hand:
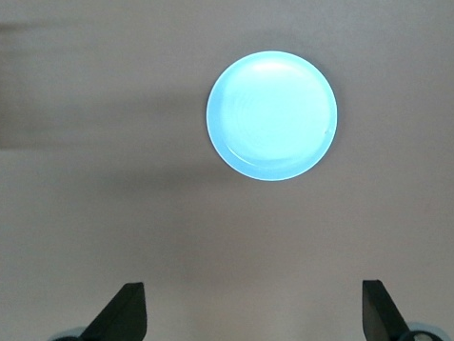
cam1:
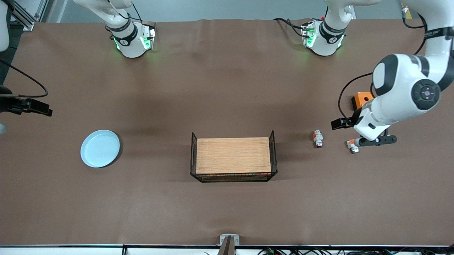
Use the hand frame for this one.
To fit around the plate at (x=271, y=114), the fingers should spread 0.186 m.
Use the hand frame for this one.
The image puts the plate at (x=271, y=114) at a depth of 0.530 m.
